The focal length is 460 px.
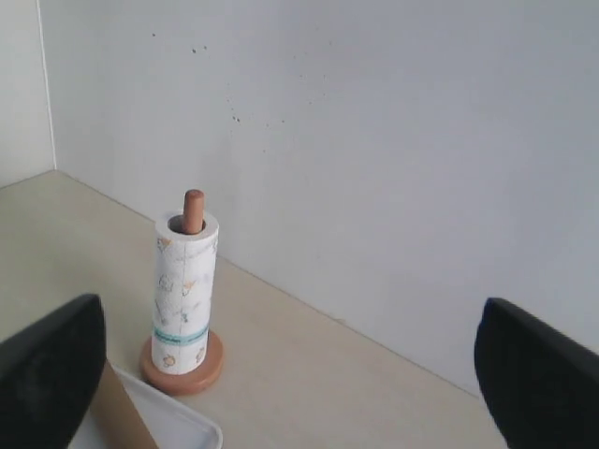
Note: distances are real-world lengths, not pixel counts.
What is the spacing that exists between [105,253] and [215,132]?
0.35m

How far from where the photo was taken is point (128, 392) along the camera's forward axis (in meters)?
0.69

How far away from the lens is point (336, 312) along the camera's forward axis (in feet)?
2.86

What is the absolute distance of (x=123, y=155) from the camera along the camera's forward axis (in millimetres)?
1014

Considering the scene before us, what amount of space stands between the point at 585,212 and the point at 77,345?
63.1cm

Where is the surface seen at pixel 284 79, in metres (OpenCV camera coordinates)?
(-0.022, -0.198, 0.729)

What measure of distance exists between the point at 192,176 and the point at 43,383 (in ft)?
2.80

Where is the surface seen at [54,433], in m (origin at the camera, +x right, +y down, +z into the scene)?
(-0.050, 0.047, 0.096)

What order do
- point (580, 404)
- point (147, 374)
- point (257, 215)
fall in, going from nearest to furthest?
point (580, 404) < point (147, 374) < point (257, 215)

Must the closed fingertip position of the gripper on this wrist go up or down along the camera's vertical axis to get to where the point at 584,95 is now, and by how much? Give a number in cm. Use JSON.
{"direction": "up", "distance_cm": 15.8}

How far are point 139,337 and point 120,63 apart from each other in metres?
0.52

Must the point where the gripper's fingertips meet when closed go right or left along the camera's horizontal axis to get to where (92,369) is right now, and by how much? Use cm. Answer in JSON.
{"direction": "left", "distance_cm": 4.8}

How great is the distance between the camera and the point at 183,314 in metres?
0.64

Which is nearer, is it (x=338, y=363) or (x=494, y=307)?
(x=494, y=307)

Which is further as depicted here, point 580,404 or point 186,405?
point 186,405

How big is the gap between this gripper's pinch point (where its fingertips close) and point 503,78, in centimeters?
55.0

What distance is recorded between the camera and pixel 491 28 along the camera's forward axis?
557mm

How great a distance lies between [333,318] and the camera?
0.88 meters

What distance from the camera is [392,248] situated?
749mm

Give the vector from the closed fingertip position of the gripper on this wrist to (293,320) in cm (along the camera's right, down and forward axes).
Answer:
(-0.8, 18.5, 74.6)

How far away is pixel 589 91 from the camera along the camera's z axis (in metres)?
0.53

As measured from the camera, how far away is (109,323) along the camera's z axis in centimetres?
79.2

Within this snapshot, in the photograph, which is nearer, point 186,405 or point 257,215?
point 186,405

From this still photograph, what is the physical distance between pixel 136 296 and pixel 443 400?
0.57m

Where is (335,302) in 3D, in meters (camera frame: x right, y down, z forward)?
(0.070, 0.182, 0.861)

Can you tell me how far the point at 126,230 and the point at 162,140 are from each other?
23.1cm

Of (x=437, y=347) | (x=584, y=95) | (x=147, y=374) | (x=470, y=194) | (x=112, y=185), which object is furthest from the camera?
(x=112, y=185)
